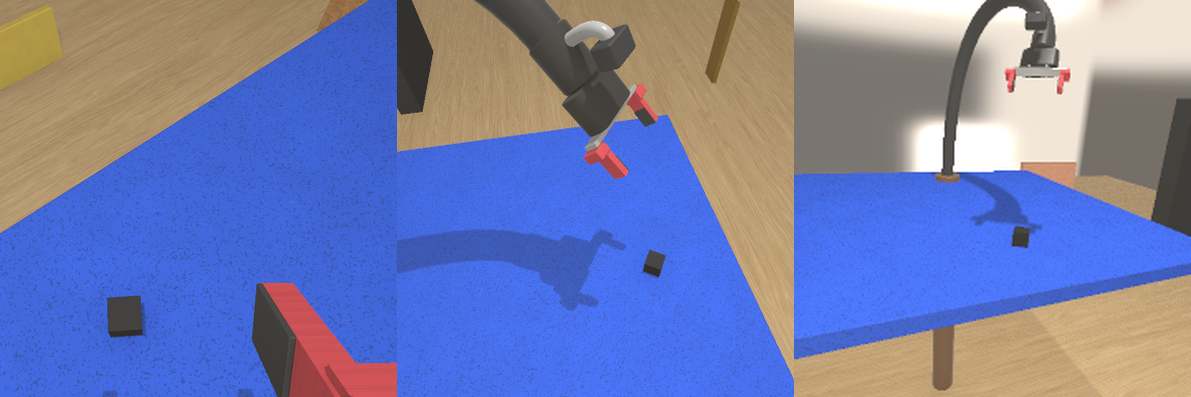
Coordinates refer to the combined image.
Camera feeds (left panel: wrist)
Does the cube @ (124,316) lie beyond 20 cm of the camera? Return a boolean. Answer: true
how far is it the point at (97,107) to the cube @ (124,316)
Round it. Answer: ~145 cm
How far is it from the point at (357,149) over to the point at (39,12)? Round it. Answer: ~148 cm
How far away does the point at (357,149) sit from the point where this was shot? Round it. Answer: ~53 cm
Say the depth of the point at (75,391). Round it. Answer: ~36 cm
